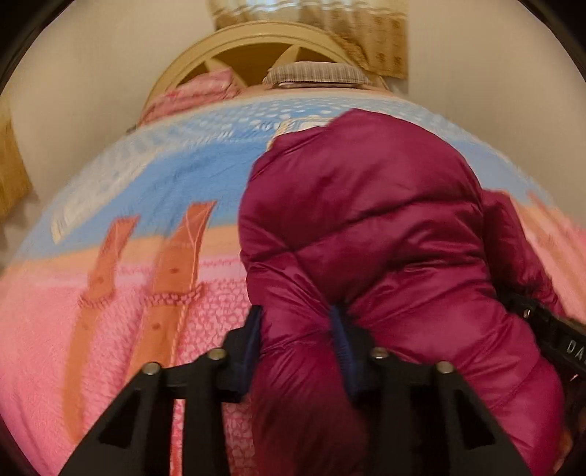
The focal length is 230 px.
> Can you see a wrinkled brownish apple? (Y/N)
N
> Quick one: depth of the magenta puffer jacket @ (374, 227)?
10.2 centimetres
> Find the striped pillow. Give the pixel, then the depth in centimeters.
(315, 75), 99.6 centimetres
